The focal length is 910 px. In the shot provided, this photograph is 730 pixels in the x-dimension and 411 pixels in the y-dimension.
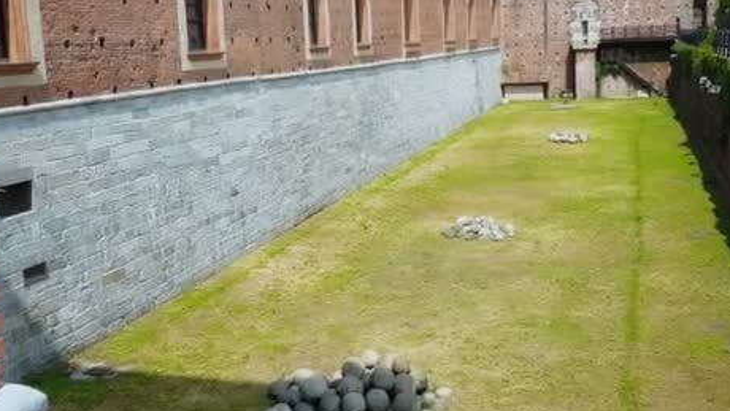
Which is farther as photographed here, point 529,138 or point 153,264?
point 529,138

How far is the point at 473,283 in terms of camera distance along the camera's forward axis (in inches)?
486

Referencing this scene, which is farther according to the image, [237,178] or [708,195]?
[708,195]

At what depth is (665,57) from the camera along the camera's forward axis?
1581 inches

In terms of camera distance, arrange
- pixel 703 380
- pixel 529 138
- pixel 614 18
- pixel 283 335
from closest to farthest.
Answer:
pixel 703 380 < pixel 283 335 < pixel 529 138 < pixel 614 18

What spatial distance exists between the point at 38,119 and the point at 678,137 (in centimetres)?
2081

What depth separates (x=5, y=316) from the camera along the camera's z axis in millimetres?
9018

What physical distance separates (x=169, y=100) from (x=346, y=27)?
8.56m

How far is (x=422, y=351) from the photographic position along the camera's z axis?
9.82m

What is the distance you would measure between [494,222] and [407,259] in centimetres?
210

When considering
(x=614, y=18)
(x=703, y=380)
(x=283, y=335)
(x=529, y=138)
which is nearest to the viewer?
(x=703, y=380)

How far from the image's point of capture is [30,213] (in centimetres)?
936

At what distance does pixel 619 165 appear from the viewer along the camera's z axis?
21.7m

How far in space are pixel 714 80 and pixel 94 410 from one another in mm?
14964

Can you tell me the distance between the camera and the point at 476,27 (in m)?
35.6

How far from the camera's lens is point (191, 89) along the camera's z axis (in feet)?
40.8

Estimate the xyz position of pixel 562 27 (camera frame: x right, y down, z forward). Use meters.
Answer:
(8.94, -8.04, 40.99)

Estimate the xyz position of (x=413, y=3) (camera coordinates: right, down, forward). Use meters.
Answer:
(1.40, -5.81, 26.20)

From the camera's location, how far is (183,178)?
12319 millimetres

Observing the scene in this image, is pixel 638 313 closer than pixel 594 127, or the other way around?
pixel 638 313

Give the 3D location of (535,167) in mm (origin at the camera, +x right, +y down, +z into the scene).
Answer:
(4136, -923, 22052)

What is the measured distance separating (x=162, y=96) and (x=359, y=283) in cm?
362

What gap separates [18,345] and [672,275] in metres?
8.10
